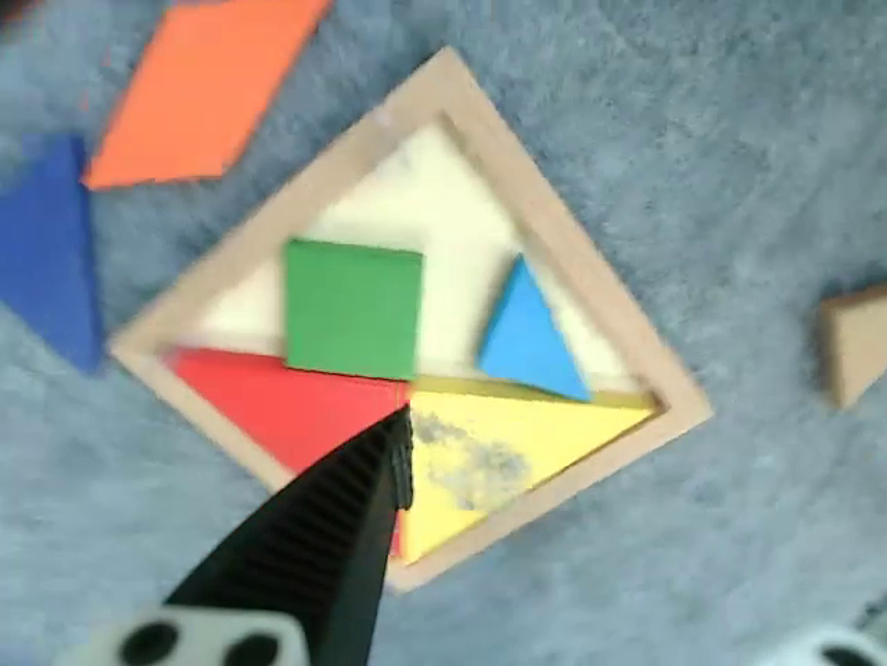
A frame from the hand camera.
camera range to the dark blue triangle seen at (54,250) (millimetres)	160
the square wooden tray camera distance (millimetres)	162
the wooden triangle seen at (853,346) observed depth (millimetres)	167
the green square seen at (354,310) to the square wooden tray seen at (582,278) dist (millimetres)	60
